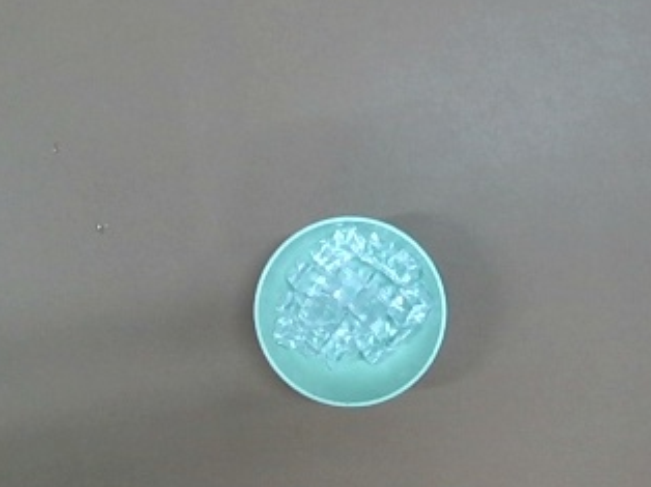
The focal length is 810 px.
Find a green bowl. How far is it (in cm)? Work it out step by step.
Pixel: (351, 384)
Endpoints: (282, 244), (417, 378)
Size in the image = sqrt((417 - 282)**2 + (378 - 244)**2) = 190 px
True size ~ 13.5 cm
Distance from the camera = focal length * true size / size in the image = 810 * 13.5 / 190 = 57.6 cm
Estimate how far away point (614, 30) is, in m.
0.599
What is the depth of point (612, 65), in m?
0.601
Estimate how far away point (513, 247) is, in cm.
61.0
